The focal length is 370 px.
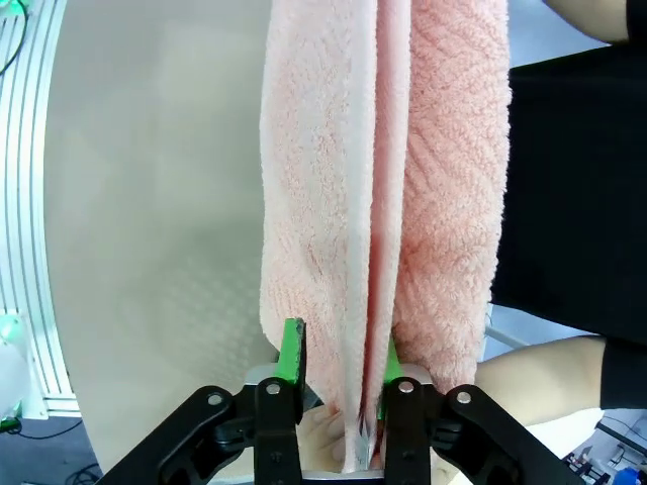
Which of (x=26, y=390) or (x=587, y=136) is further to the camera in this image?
(x=26, y=390)

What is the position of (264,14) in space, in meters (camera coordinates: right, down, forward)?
(-0.093, -0.361, 0.477)

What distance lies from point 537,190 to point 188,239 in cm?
47.6

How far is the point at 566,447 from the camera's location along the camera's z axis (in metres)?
1.070

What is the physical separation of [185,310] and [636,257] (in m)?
0.596

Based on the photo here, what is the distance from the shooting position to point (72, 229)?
43.5 cm

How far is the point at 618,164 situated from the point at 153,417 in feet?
2.450

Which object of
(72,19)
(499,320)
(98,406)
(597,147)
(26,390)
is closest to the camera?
(597,147)

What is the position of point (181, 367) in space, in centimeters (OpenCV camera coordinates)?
(-22.6, 18.6, 52.8)

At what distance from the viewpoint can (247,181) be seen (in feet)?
1.700

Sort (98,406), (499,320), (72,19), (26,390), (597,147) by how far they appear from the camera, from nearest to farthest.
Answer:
(597,147)
(72,19)
(98,406)
(26,390)
(499,320)

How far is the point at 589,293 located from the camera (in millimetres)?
356

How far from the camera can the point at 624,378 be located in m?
0.305

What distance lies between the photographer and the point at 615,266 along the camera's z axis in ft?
1.048

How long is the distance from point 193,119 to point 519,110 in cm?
44.6

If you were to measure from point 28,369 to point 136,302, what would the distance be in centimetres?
36.1

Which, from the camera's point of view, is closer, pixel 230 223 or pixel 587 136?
pixel 587 136

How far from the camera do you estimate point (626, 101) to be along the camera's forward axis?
277mm

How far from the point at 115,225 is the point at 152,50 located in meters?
0.259

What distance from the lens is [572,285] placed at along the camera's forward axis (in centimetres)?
37.6

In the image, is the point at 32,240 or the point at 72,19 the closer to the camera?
the point at 72,19

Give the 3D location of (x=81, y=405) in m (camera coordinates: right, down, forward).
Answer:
(-0.404, 0.259, 0.473)

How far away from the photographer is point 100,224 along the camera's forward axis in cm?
45.1
